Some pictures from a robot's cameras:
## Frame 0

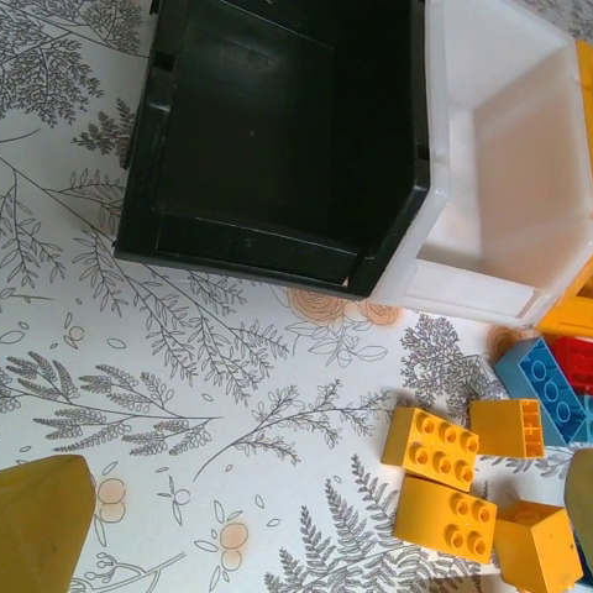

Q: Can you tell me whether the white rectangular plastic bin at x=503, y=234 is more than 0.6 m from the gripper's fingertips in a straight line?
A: no
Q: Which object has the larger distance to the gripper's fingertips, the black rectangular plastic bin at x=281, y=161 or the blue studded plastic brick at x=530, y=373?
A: the blue studded plastic brick
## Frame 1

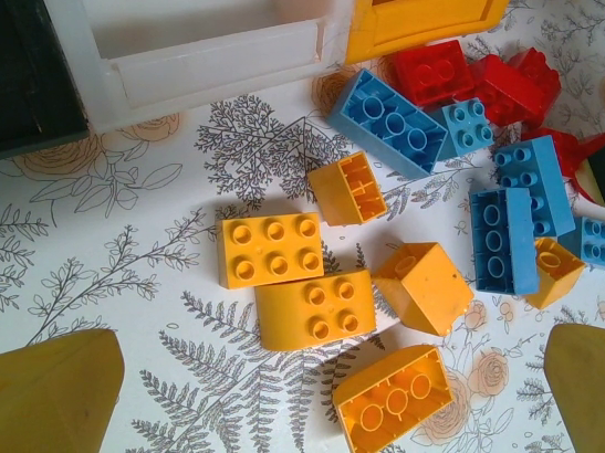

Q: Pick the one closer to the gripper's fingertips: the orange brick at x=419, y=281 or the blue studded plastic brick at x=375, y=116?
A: the orange brick
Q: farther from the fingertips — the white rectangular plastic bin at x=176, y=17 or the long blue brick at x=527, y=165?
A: the long blue brick
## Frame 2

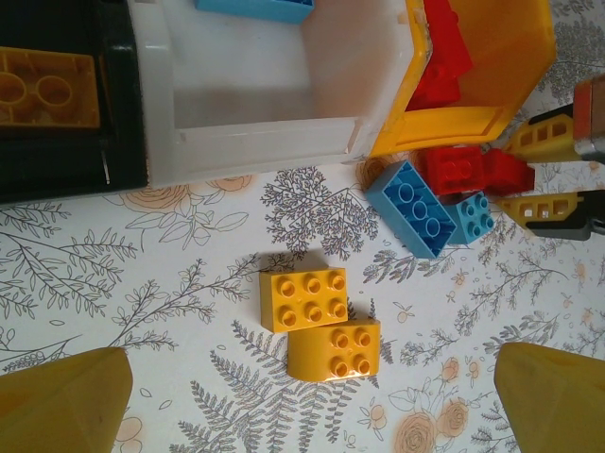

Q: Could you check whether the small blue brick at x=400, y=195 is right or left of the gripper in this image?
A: right
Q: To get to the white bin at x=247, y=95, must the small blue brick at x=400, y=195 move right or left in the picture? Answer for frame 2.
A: left
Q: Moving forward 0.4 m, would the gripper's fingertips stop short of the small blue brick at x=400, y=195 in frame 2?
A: no
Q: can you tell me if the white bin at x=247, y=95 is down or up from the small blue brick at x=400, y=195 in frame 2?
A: up
